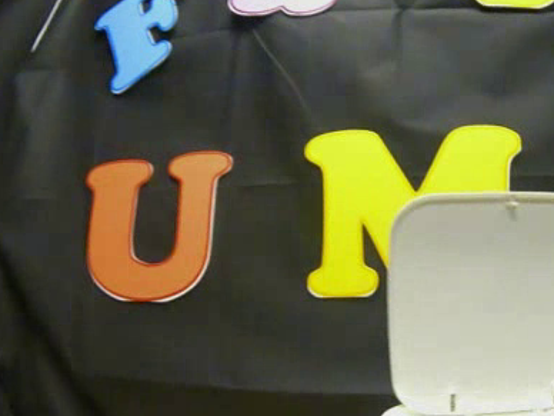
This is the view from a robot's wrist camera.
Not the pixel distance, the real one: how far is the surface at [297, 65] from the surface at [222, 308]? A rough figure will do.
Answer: ~48 cm
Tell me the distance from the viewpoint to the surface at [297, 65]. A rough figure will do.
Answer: ~78 cm
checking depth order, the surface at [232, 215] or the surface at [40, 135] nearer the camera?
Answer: the surface at [232, 215]
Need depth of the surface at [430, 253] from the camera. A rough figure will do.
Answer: ~31 cm
